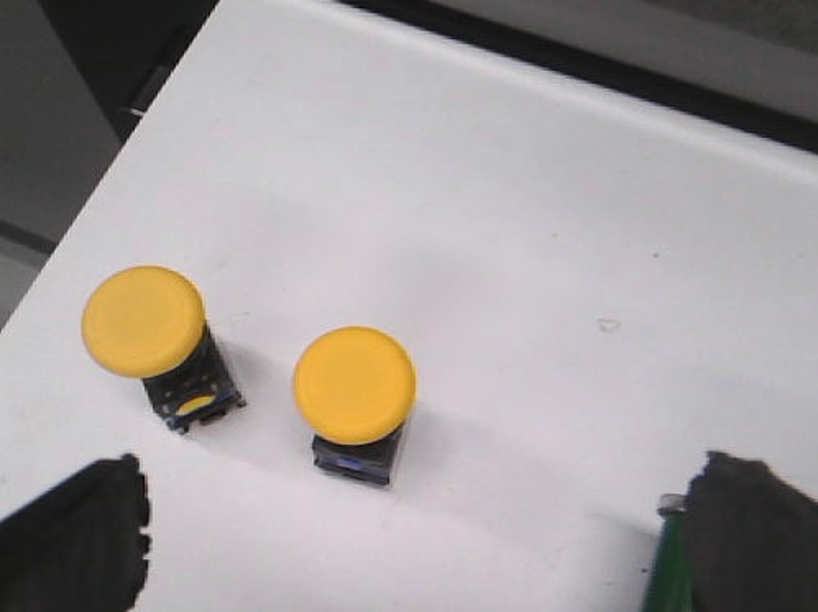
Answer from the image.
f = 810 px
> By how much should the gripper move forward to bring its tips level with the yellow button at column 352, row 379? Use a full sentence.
The forward distance from the fingertips along the gripper's pointing direction to the yellow button at column 352, row 379 is 5.0 inches.
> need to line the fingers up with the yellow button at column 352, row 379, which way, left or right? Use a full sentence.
The side of the gripper that the yellow button at column 352, row 379 is on is the left.
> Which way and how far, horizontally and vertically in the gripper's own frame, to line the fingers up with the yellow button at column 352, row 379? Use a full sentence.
To center the yellow button at column 352, row 379 on the tool axis, the gripper moves 0.7 inches to the left and 1.1 inches down.
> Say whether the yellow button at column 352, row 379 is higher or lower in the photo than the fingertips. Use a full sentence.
In the photo, the yellow button at column 352, row 379 appears higher than the fingertips.
